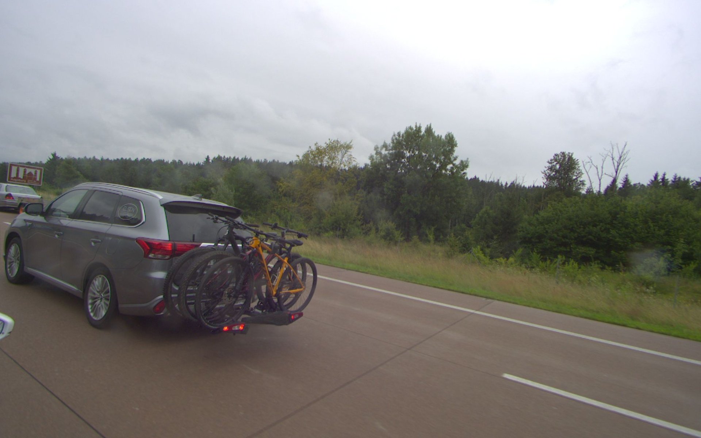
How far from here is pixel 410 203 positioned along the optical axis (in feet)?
123

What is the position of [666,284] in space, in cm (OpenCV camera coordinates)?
(2115, 360, 2422)

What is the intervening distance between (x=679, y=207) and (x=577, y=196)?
7151mm

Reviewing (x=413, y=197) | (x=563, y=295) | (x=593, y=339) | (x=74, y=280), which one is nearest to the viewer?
(x=74, y=280)

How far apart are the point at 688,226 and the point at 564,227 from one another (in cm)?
799

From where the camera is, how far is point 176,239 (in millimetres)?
3850

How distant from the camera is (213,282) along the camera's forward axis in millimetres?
3120

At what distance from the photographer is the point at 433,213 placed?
142 feet

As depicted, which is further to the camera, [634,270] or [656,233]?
[656,233]

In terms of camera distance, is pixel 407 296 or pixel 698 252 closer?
pixel 407 296

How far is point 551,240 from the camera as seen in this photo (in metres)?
31.5

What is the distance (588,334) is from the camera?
294 inches

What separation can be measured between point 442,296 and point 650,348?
448 cm

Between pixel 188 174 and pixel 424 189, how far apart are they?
5192cm

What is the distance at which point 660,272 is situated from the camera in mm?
24055

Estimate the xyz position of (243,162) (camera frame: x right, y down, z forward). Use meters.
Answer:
(-14.36, -8.44, 47.71)

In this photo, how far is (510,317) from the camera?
8314 mm

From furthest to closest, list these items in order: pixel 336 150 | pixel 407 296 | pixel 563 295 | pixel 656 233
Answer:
pixel 336 150 > pixel 656 233 > pixel 563 295 > pixel 407 296

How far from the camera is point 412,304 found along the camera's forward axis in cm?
829

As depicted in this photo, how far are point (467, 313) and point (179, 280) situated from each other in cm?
650

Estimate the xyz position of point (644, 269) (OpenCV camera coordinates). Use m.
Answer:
(23.21, 3.11, 28.59)

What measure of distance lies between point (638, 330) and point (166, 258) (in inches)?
412
